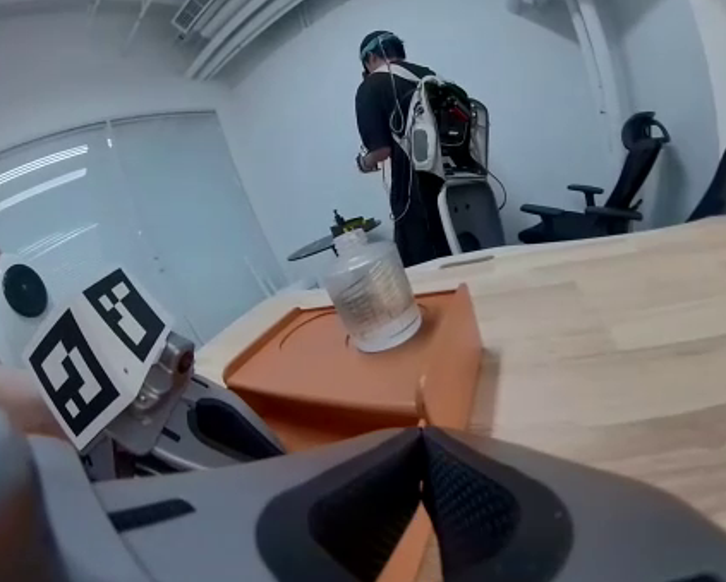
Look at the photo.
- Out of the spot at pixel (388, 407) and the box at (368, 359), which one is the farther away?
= box at (368, 359)
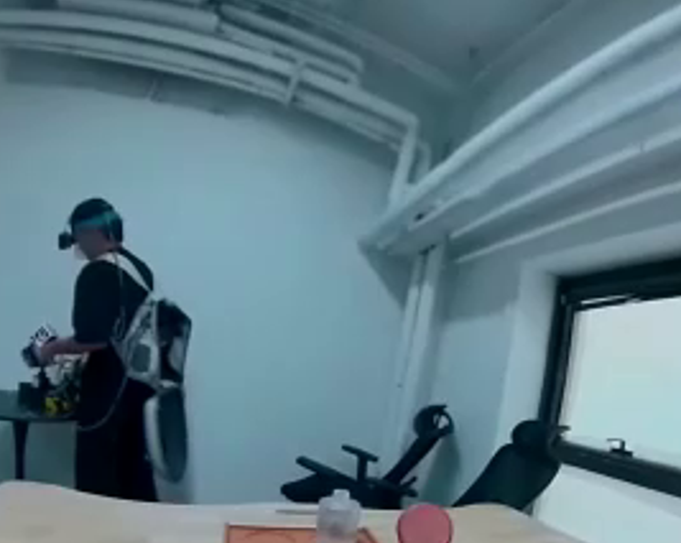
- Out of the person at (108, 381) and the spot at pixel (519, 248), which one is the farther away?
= spot at pixel (519, 248)
